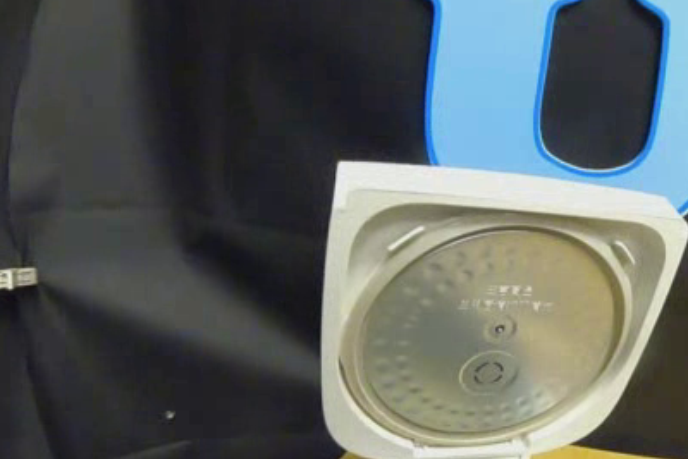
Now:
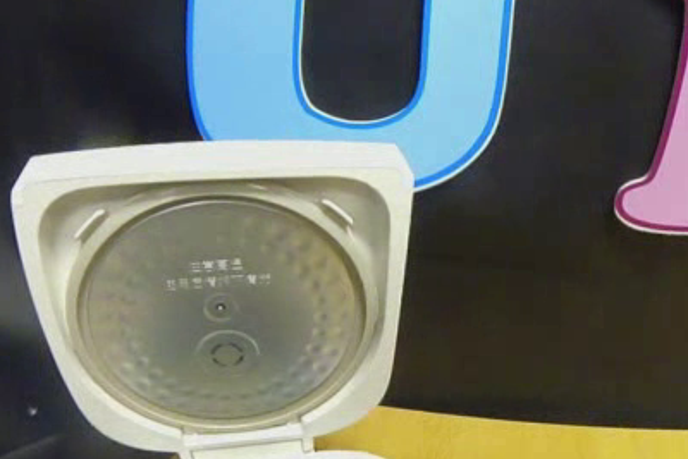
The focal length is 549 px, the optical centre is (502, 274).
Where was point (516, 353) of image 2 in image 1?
[683, 391]
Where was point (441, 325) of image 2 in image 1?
hidden
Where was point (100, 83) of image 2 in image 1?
[318, 99]
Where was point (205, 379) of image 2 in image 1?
[459, 395]
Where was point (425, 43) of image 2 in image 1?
[657, 105]
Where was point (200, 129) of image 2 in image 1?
[430, 159]
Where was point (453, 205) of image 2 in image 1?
hidden
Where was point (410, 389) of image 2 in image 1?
hidden
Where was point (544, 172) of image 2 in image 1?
out of view
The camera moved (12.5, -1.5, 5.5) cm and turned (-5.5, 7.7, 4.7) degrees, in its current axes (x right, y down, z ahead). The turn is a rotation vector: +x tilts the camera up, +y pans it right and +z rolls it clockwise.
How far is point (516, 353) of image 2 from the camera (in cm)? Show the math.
Same point in image 1: (683, 391)
Lens distortion: too large to triangulate
Depth by eye ~ 59.8 cm
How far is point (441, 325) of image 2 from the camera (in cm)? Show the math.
Same point in image 1: hidden, so can't triangulate
Depth by eye ~ 57.6 cm
